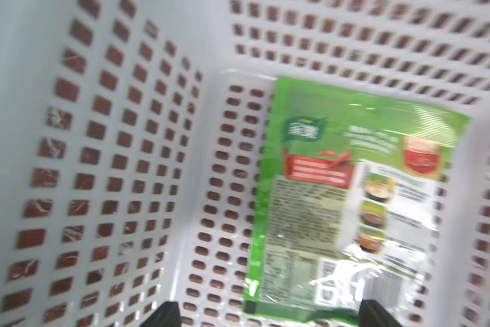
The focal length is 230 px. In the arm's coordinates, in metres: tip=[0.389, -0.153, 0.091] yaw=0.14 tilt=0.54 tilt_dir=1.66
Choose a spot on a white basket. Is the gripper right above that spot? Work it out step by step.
White basket: at (477, 48)
Spot straight below the gripper: (266, 266)
Gap right in the picture ≈ 0.110 m
Gap up in the picture ≈ 0.116 m
Picture right, in the arm's axes = (cos(yaw), sin(yaw)) = (cos(0.14), sin(0.14)) = (0.990, 0.140)
Picture up, in the arm's axes = (-sin(yaw), cos(yaw)) = (-0.140, 0.990)
Move = gap right * picture right + gap up * picture up = 0.110 * (0.990, 0.140) + 0.116 * (-0.140, 0.990) = (0.093, 0.130) m
Target = tip + move = (0.389, -0.153) + (0.093, 0.130) = (0.482, -0.023) m
Length of the move = sqrt(0.093^2 + 0.130^2) = 0.160 m
Lined up (within 0.02 m)? 0.160 >= 0.02, so no
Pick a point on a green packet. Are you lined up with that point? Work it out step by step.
Green packet: at (357, 152)
Spot straight below the gripper: (266, 266)
Gap right in the picture ≈ 0.063 m
Gap up in the picture ≈ 0.072 m
Picture right, in the arm's axes = (cos(yaw), sin(yaw)) = (cos(0.14), sin(0.14)) = (0.990, 0.140)
Picture up, in the arm's axes = (-sin(yaw), cos(yaw)) = (-0.140, 0.990)
Move = gap right * picture right + gap up * picture up = 0.063 * (0.990, 0.140) + 0.072 * (-0.140, 0.990) = (0.052, 0.080) m
Target = tip + move = (0.389, -0.153) + (0.052, 0.080) = (0.441, -0.073) m
Length of the move = sqrt(0.052^2 + 0.080^2) = 0.095 m
Lined up (within 0.02 m)? 0.095 >= 0.02, so no
